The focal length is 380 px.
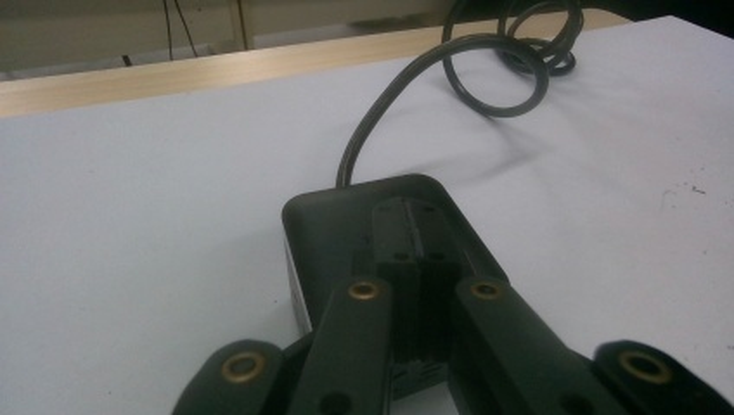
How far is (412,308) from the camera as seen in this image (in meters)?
0.08

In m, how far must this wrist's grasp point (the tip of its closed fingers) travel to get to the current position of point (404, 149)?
0.14

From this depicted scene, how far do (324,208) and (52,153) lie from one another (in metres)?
0.20

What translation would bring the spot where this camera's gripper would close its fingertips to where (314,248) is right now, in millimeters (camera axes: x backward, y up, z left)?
(-1, -6, 26)

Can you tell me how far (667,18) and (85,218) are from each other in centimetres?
65.2

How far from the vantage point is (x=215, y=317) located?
0.16m

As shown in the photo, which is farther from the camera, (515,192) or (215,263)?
(515,192)

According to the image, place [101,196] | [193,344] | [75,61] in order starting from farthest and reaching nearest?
[75,61], [101,196], [193,344]

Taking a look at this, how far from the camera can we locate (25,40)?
1.05m

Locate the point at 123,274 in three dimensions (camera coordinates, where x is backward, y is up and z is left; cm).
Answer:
(-16.7, -3.0, 10.8)

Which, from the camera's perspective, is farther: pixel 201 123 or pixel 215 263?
pixel 201 123

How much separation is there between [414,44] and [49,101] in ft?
1.09

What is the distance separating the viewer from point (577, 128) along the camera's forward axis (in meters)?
0.28

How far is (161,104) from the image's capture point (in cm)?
25.9

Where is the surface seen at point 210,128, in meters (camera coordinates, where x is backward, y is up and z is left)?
(-0.244, 0.051, 0.101)

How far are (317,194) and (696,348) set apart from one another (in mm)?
177

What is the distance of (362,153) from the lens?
9.34 inches

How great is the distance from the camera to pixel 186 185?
20.7cm

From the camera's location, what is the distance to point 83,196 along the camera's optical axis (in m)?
0.20

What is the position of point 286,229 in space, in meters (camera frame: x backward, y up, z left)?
(-0.121, -0.007, 0.025)

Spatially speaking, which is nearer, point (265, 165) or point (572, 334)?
point (572, 334)

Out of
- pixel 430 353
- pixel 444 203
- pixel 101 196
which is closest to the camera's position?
pixel 430 353

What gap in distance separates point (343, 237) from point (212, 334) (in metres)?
0.08

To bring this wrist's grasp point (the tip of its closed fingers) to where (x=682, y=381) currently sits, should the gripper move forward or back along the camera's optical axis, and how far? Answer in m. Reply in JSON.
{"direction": "back", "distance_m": 0.057}

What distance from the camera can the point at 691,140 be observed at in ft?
0.92

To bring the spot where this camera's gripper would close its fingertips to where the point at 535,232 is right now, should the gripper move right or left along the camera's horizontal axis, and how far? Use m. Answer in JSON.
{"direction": "right", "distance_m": 0.082}

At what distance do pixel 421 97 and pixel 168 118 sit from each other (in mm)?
181
